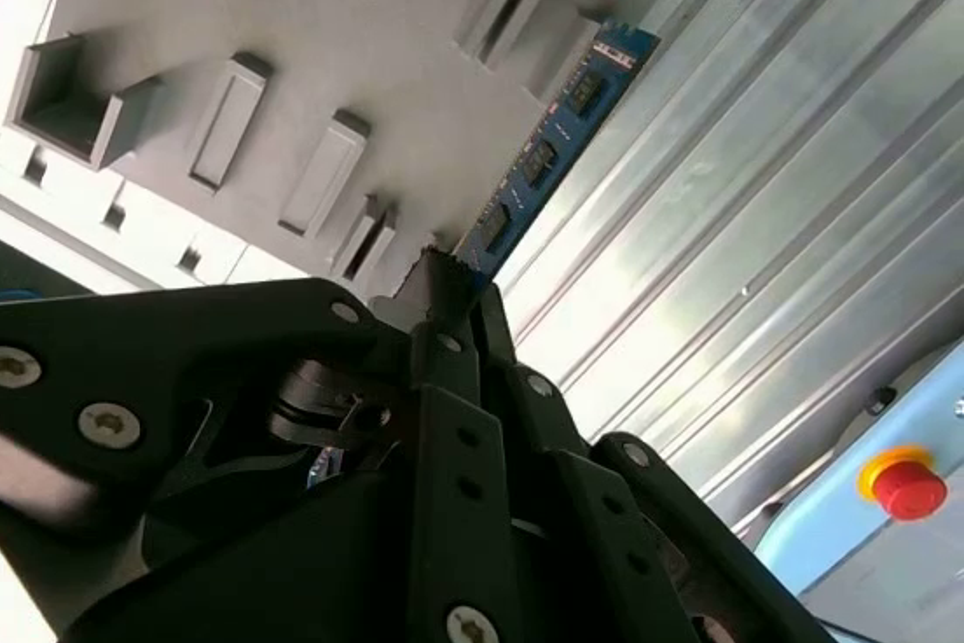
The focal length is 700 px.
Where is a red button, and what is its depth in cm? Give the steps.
Location: (912, 493)
Edge pixels: (887, 469), (931, 513)
Apparent size = sqrt((931 - 887)^2 + (513 - 469)^2) = 62 px
Real size ≈ 2.9 cm
Depth = focal length * real size / apparent size = 700 * 2.9 / 62 = 32.7 cm
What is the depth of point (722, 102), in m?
0.30
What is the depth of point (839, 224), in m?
0.32
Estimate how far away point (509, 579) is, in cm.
7.7
